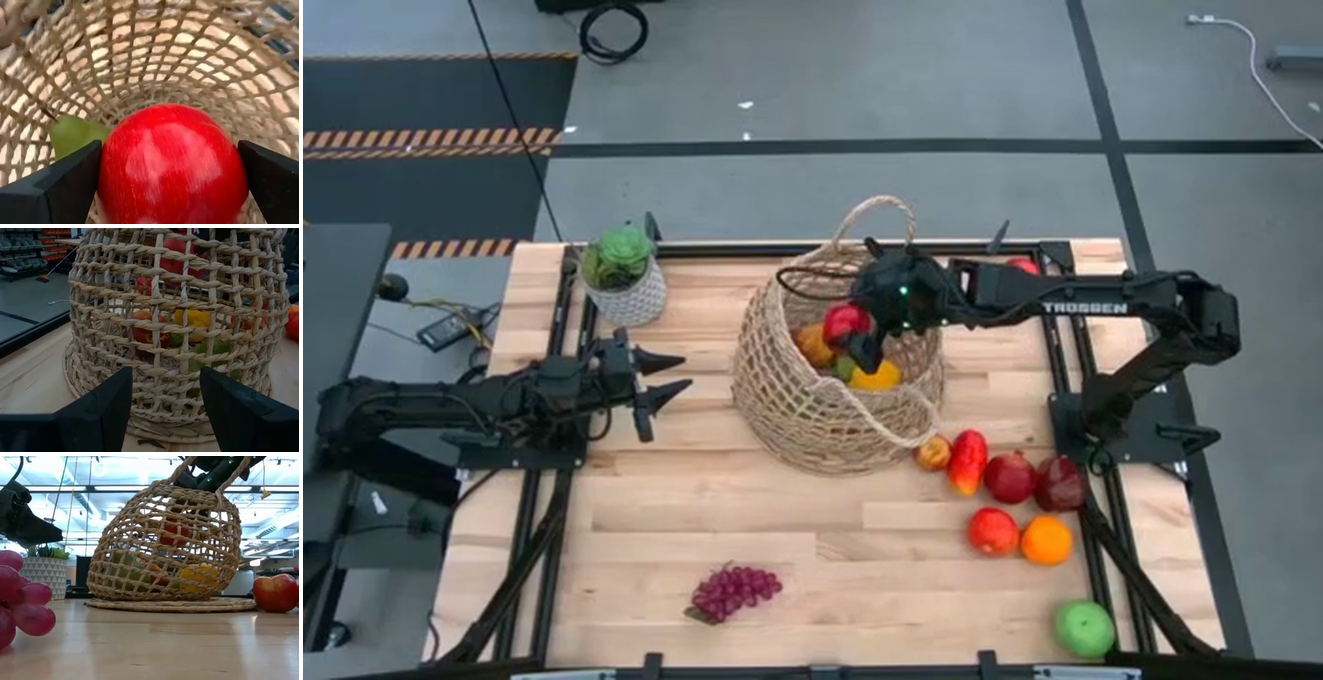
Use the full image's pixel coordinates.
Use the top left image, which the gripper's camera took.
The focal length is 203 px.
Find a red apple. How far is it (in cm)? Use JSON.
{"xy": [171, 165], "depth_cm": 7.9}
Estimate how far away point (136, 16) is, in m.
0.201
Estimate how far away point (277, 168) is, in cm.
7.7
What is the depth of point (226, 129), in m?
0.283
